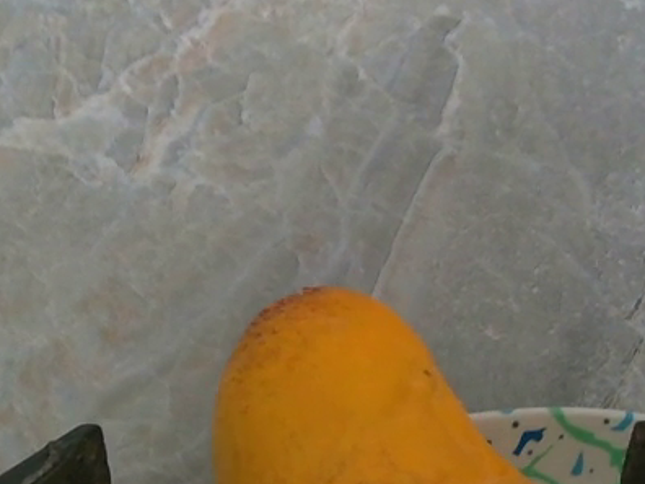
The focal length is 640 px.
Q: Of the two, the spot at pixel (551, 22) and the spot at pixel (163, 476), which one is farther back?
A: spot at pixel (551, 22)
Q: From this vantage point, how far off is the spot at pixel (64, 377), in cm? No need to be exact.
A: 14
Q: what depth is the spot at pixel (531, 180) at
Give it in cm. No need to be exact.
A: 15
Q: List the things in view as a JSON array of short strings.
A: ["smooth yellow-orange object that looks like a fruit", "pale dish with blue and green markings", "grey stone-like surface with pale veins", "dark gripper fingertips"]
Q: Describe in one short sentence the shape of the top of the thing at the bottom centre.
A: Its top is a smooth, rounded dome that widens out towards the lower right.
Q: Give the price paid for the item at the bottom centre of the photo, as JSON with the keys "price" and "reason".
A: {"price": null, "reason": "I can't tell what was paid for it from a photo."}
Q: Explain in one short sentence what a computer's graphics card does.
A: It processes and renders the images that are shown on the screen.
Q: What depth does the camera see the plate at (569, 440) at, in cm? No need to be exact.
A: 13
